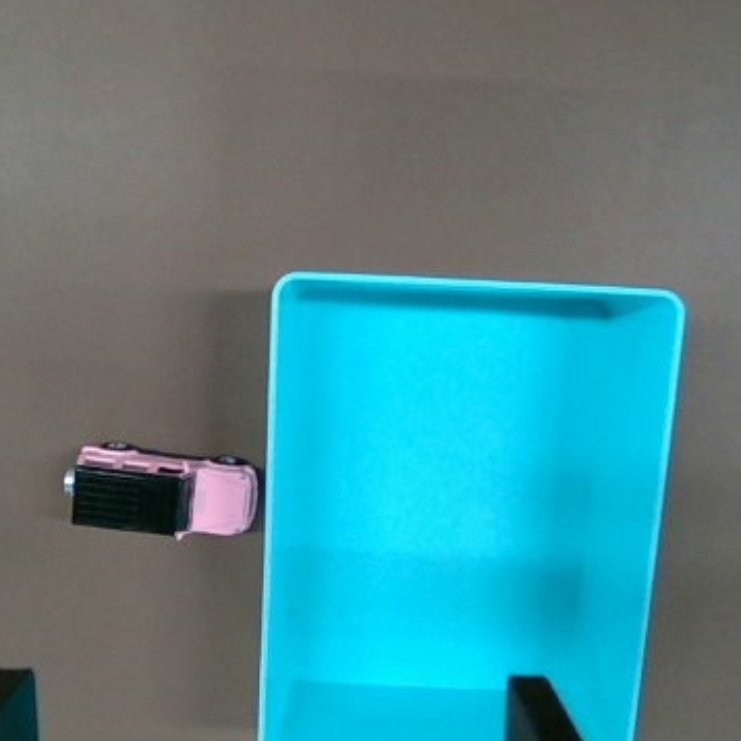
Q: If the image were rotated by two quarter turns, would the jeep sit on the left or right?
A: Right
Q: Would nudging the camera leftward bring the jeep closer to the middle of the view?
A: Yes
